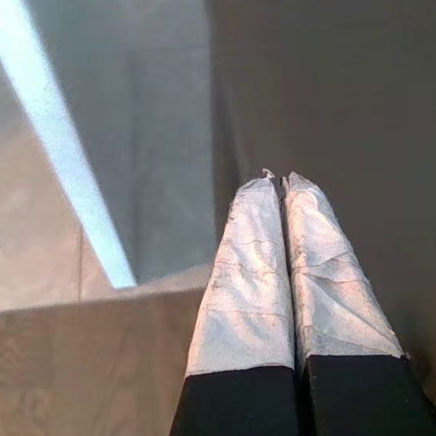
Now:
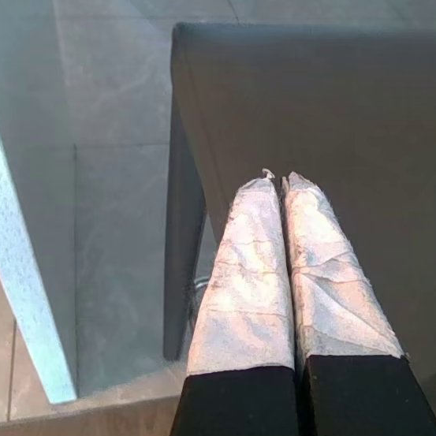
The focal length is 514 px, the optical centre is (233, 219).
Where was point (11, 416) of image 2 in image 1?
[82, 297]
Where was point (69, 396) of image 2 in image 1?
[129, 282]
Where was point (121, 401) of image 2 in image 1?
[175, 288]
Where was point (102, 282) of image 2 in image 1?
[157, 182]
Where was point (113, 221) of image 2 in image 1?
[168, 125]
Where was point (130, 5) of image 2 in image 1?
out of view
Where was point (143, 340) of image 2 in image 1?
[195, 235]
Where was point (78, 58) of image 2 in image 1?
out of view
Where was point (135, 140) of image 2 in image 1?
[188, 43]
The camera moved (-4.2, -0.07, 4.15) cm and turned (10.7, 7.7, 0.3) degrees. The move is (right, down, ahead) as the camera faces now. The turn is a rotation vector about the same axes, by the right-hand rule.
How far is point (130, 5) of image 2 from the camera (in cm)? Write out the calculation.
Match in image 1: out of view, so can't triangulate
Depth by eye: about 163.8 cm
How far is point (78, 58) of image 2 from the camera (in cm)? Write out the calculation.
Match in image 1: out of view, so can't triangulate
Depth by eye: about 140.3 cm
